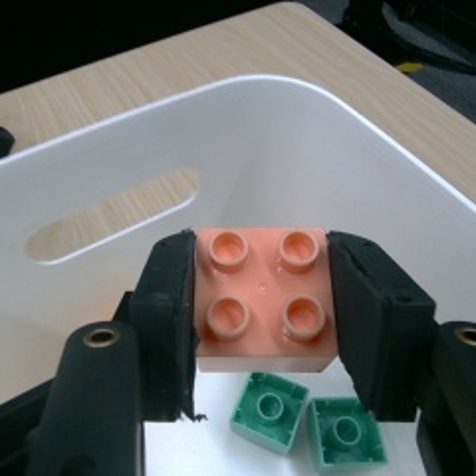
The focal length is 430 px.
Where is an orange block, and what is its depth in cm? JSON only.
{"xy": [262, 282], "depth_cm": 10.1}
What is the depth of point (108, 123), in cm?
15.9
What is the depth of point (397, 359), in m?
0.074
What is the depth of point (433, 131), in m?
0.372
